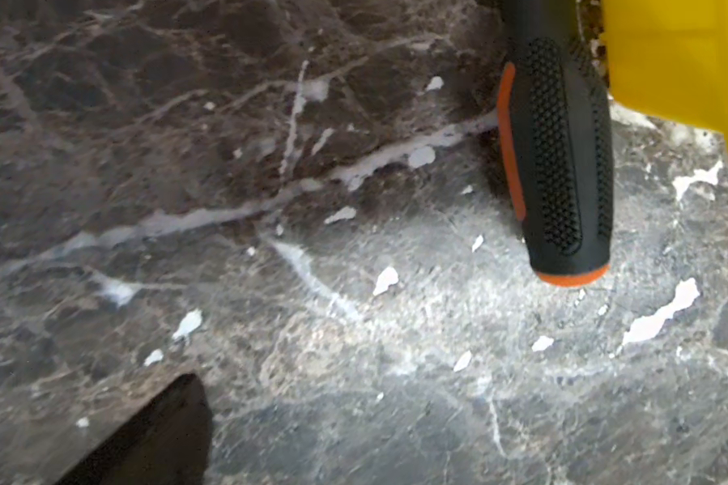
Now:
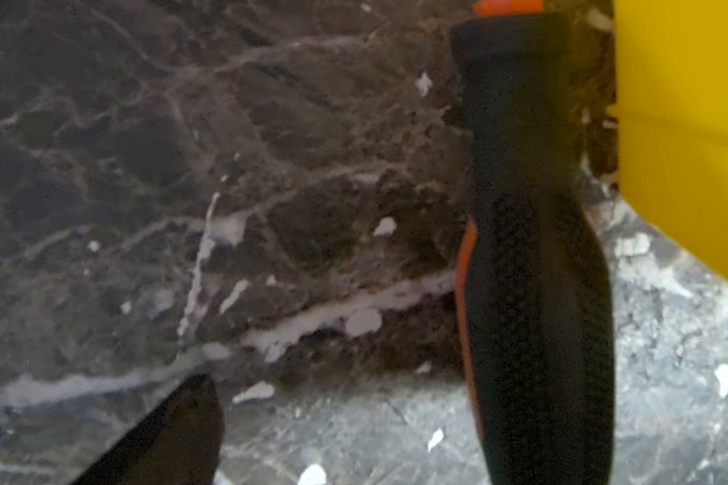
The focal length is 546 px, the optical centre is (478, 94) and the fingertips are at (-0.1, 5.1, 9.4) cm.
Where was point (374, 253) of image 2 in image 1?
[427, 104]
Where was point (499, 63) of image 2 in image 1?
out of view
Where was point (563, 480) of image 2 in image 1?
[582, 230]
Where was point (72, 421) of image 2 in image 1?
[198, 246]
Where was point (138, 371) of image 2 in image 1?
[250, 203]
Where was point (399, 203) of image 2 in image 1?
[444, 65]
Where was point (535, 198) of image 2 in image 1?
[558, 40]
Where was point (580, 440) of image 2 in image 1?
[594, 203]
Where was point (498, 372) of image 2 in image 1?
[533, 154]
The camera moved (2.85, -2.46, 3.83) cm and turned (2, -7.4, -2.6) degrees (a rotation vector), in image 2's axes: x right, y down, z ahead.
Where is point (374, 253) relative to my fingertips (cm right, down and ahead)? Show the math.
Match in image 1: (427, 104)
Lens distortion: small
With the camera's turn undone = (427, 104) rotated by (-2, 7.4, 2.6) degrees = (497, 122)
Parallax in y = 122 - 253 = -131 px
Pixels from centre = 122 - 94 = 28 px
Depth = (focal length × move down - pixels from centre × move ahead) / parallax = (546 × (-2.46) - 28 × 3.83) / (-131) = (-1343.16 - 107.24) / (-131) = -1450.4 / (-131) = 11.1 cm
Right of the camera ≈ -2.1 cm
Down from the camera ≈ 3.0 cm
Offset = (right, down, depth) - fingertips = (-2.1, 3.0, 11.1) - (-0.1, 5.1, 9.4) = (-2.0, -2.1, 1.7) cm
Between the fingers? no
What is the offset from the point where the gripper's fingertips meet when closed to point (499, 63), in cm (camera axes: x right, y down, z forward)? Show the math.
Match in image 1: out of view, so can't triangulate
Depth ≈ 9.8 cm
Right of the camera = (x - centre x) × depth / focal length = (499 - 478) × 9.8 / 546 = 0.4 cm
Down from the camera = (y - centre y) × depth / focal length = (63 - 94) × 9.8 / 546 = -0.6 cm
Offset = (right, down, depth) - fingertips = (0.4, -0.6, 9.8) - (-0.1, 5.1, 9.4) = (0.5, -5.7, 0.4) cm
Between the fingers? no
